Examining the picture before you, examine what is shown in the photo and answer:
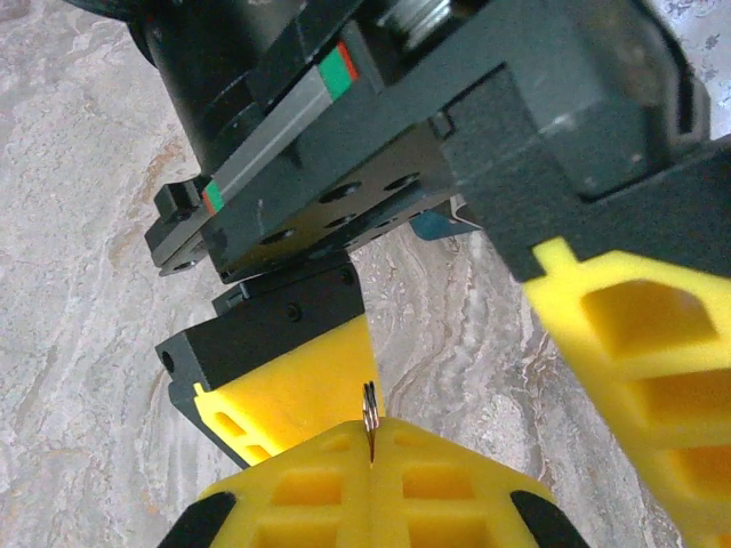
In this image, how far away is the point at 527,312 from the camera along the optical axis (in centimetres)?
37.0

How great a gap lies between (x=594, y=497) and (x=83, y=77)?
1.608 feet

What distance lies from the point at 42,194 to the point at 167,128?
102 mm

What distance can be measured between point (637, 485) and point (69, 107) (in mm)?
500

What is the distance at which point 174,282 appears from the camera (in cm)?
28.6

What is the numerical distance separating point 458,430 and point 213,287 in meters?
0.188

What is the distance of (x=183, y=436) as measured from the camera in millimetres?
242

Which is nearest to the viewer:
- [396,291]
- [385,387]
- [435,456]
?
[435,456]

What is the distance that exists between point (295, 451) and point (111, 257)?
25.8 cm

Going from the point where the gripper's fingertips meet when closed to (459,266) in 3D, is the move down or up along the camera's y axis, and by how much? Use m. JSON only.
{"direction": "up", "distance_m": 0.041}

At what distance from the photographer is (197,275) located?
11.56 inches

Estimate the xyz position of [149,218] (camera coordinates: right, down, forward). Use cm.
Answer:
(-15.0, -3.7, 30.3)

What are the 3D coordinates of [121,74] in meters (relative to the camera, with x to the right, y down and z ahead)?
(-0.202, -0.163, 0.362)

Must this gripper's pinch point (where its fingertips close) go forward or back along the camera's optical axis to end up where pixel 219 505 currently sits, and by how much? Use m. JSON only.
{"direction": "back", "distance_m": 0.032}

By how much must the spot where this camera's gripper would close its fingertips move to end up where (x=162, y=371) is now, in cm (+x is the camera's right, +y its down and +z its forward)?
(-11.9, 2.1, 16.3)

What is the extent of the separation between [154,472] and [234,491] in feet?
0.660

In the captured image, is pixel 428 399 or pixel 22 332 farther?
pixel 428 399

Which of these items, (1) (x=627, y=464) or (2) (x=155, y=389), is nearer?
(2) (x=155, y=389)

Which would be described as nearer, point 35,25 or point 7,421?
point 7,421

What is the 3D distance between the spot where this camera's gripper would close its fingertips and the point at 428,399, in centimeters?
21.6

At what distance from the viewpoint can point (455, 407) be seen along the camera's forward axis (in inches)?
11.95

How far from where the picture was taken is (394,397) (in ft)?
0.965

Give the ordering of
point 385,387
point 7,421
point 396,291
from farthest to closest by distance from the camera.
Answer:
point 396,291 → point 385,387 → point 7,421

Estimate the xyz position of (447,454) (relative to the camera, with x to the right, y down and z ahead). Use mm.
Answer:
(13, 30, 74)

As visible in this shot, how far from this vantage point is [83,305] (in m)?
0.261

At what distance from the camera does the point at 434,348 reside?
32.3 cm

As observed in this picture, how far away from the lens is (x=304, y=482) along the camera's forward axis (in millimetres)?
72
